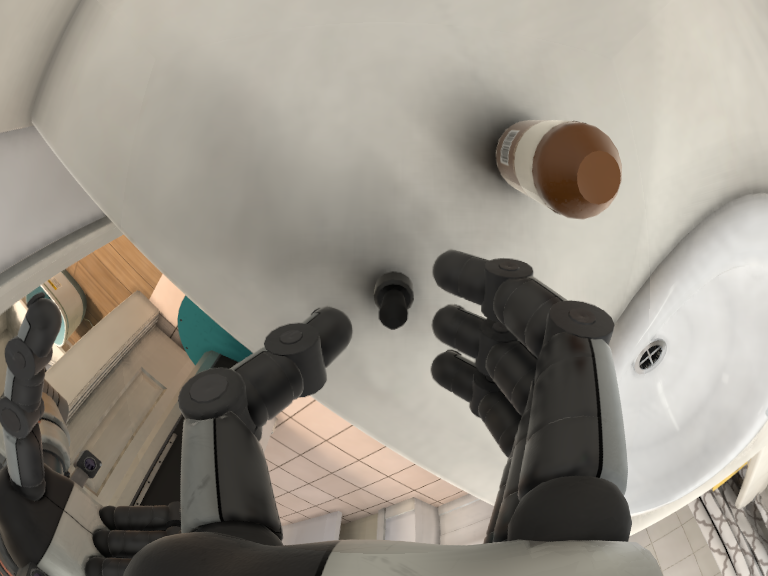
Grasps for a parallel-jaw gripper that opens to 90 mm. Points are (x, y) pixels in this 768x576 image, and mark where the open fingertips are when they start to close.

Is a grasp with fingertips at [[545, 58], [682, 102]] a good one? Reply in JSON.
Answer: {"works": false, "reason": "misses"}

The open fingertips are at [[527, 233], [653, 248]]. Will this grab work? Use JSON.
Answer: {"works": false, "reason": "slips"}

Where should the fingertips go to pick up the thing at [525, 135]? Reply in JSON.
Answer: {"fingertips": [[519, 255], [573, 67]]}

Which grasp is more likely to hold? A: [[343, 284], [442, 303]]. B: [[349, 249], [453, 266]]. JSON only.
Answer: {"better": "A", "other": "slips"}

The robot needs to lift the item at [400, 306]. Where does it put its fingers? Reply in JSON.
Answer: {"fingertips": [[387, 242], [400, 333]]}

